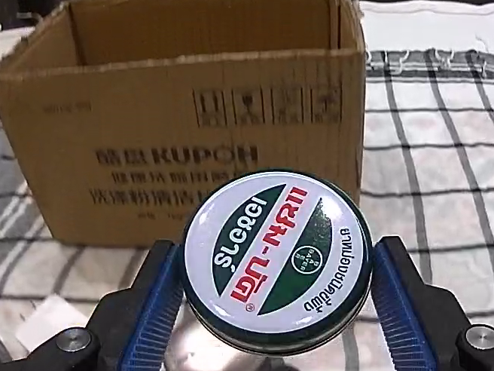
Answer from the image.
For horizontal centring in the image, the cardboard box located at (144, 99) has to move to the right.
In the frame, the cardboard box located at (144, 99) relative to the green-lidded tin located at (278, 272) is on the left.
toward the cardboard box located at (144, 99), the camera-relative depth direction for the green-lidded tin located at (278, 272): farther
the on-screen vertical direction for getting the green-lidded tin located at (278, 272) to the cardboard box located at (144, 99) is up
